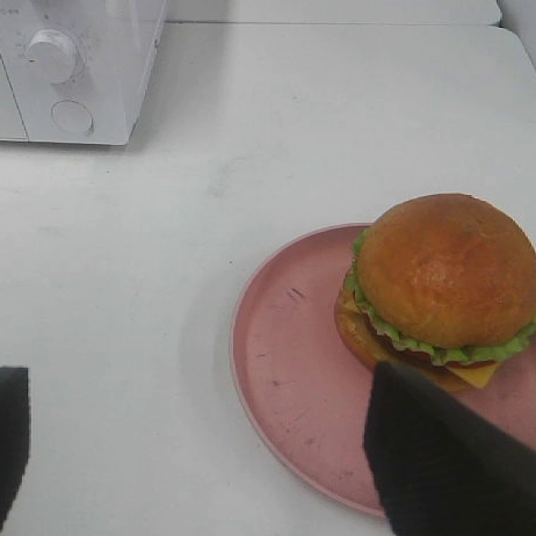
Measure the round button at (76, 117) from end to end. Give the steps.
True span ≈ 3.5 cm
Edge pixels: (52, 117), (92, 117)
Span in pixels = 92 − 52 = 40 px
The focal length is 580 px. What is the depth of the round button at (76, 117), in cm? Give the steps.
Distance = focal length × true span ÷ span in pixels = 580 × 3.5 ÷ 40 = 50.8 cm
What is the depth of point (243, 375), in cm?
37.9
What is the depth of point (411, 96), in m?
0.581
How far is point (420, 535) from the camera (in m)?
0.099
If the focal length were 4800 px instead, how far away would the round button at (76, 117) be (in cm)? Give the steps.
Distance = focal length × true span ÷ span in pixels = 4800 × 3.5 ÷ 40 = 420.0 cm
